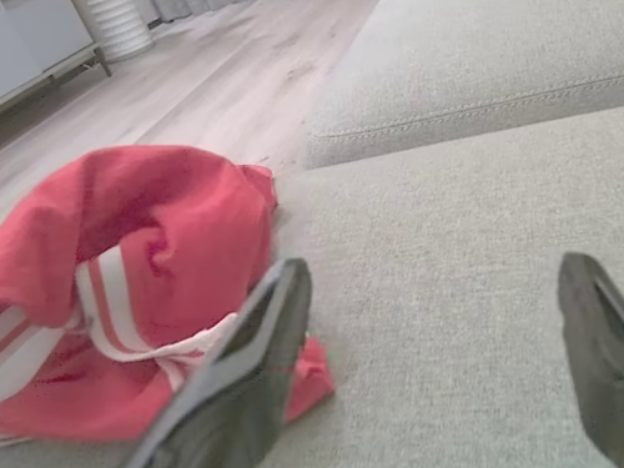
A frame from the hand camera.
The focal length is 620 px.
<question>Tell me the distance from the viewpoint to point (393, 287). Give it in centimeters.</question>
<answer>around 26.0 cm</answer>
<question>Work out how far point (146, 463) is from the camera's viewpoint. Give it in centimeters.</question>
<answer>around 7.4 cm</answer>
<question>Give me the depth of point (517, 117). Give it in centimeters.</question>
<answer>around 52.5 cm</answer>
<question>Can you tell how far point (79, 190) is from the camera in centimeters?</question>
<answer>around 22.4 cm</answer>
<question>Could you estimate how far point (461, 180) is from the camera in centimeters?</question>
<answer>around 32.8 cm</answer>
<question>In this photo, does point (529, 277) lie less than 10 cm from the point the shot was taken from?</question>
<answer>nope</answer>
